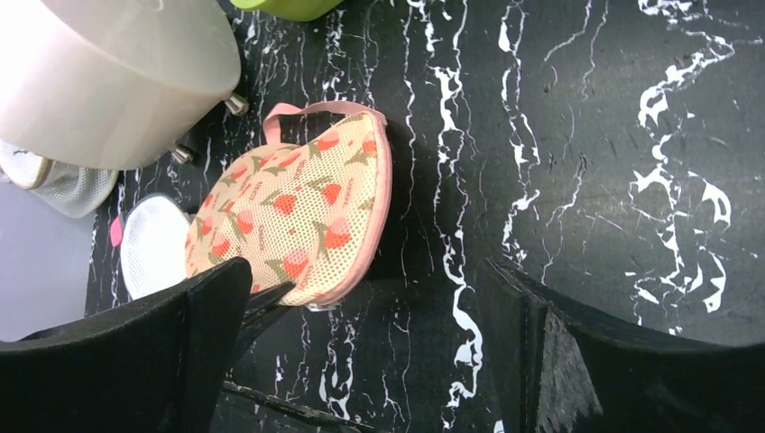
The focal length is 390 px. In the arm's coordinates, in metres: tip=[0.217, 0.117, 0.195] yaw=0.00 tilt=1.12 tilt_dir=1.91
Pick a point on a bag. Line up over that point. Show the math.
Bag: at (289, 216)
Spot straight below the gripper: (505, 269)
Gap right in the picture ≈ -0.136 m
Gap up in the picture ≈ 0.041 m
Picture right, in the arm's axes = (cos(yaw), sin(yaw)) = (cos(0.00), sin(0.00)) = (1.000, 0.000)
Picture up, in the arm's axes = (-sin(yaw), cos(yaw)) = (0.000, 1.000)
Move = gap right × picture right + gap up × picture up = -0.136 × (1.000, 0.000) + 0.041 × (0.000, 1.000) = (-0.136, 0.041) m
Target = tip + move = (0.217, 0.117) + (-0.136, 0.041) = (0.081, 0.158) m
Length of the move = √((-0.136)² + 0.041²) = 0.142 m
Lined up to begin with (within 0.02 m)? 0.142 ≥ 0.02, so no
